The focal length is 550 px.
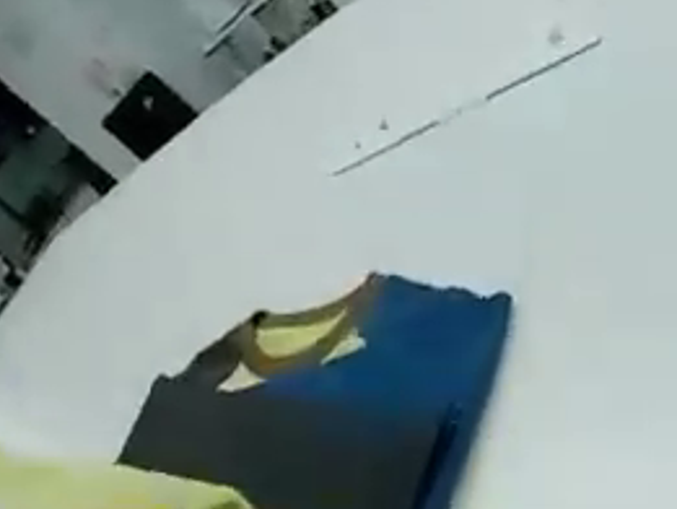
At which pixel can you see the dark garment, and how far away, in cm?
(333, 422), 29.3 cm

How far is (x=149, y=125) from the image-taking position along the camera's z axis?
2620 mm

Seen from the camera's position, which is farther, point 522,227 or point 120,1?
point 120,1

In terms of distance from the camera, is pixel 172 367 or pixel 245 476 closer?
pixel 245 476

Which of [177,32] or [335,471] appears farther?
[177,32]

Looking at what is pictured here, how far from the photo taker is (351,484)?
25.7 centimetres

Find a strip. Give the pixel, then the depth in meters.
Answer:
(463, 107), 0.461 meters

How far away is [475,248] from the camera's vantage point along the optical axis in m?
0.342

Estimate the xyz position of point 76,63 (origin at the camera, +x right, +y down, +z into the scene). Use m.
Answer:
(-1.445, -1.118, 2.741)

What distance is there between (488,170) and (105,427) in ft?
1.433

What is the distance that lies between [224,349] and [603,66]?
1.230 feet

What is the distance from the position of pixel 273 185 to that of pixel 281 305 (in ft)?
0.749

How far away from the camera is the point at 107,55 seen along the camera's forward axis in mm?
2667

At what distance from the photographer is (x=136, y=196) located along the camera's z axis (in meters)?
1.195

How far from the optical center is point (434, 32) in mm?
611

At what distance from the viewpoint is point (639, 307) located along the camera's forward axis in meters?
0.226

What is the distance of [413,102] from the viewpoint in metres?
0.530

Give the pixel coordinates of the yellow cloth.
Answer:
(63,499)

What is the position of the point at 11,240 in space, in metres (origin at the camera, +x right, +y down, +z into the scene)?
(-3.374, -0.153, 4.981)

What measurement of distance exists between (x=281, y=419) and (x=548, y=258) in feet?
0.596
